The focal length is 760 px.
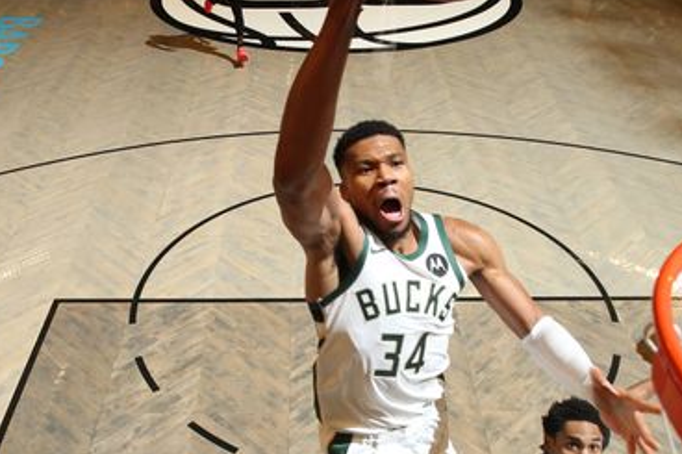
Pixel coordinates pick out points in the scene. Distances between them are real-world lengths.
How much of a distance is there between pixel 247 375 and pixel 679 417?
9.36 ft

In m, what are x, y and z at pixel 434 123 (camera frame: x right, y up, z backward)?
(0.86, 0.94, -7.36)

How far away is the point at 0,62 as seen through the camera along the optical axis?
28.6 ft

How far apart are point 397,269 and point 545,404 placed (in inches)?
84.4

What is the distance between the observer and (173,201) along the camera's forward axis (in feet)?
19.8

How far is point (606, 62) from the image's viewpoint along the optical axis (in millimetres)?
8902

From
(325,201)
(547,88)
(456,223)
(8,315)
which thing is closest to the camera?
(325,201)

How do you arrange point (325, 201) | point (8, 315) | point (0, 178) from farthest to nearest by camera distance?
point (0, 178), point (8, 315), point (325, 201)

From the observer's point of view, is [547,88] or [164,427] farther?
[547,88]

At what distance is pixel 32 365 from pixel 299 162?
3077 mm

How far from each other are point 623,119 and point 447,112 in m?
1.66

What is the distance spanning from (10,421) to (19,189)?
9.09 feet

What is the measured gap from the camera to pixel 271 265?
5.23m

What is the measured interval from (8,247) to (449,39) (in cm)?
603

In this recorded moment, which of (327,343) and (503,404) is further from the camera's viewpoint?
(503,404)

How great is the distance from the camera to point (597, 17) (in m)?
10.4

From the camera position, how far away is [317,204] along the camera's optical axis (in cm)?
205

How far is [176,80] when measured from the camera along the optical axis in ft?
27.2

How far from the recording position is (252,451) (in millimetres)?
3742

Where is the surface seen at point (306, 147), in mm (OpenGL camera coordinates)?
(-86, 186, -1880)

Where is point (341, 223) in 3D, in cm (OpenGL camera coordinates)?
(0, 0, -220)

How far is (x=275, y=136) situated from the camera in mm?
6983

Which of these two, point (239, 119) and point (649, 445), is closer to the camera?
point (649, 445)
